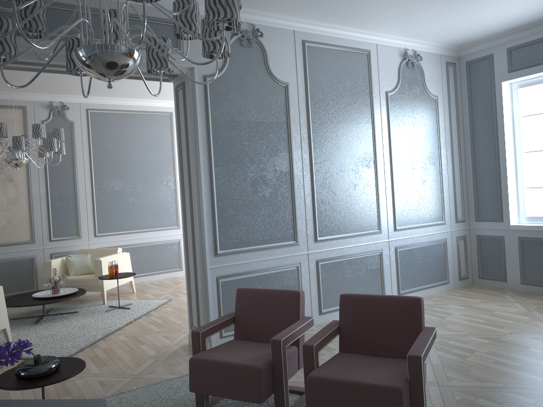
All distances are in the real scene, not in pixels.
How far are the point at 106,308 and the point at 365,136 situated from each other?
3.48 m

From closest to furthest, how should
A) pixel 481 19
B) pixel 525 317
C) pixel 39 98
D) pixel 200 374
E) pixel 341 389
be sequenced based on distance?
pixel 341 389 < pixel 200 374 < pixel 525 317 < pixel 481 19 < pixel 39 98

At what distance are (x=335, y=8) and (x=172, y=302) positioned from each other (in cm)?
366

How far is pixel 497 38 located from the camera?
5060 mm

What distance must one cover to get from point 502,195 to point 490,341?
6.96 ft

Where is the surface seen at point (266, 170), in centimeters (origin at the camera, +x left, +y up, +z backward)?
(4, 21, -401)

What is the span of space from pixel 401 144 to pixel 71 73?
363cm

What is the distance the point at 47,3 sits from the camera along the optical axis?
1.62 meters

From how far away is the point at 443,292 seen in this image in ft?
17.0

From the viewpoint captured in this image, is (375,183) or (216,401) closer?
(216,401)

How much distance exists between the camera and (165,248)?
7280 mm

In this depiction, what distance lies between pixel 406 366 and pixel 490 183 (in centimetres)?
362

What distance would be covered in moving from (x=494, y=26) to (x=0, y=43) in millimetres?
4561

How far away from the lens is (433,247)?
514cm

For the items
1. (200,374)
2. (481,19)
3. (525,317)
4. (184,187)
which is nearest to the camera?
(200,374)

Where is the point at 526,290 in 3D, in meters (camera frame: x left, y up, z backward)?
(-2.70, -1.01, -4.96)

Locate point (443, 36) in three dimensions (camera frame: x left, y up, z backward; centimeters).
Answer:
(-180, 167, -493)

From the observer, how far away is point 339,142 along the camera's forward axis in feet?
14.6

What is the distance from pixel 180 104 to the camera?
12.5 feet

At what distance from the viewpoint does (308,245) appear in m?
4.23

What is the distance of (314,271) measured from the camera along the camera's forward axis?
4.26 meters

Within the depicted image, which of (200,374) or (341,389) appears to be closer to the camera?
(341,389)

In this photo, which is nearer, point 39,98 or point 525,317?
point 525,317
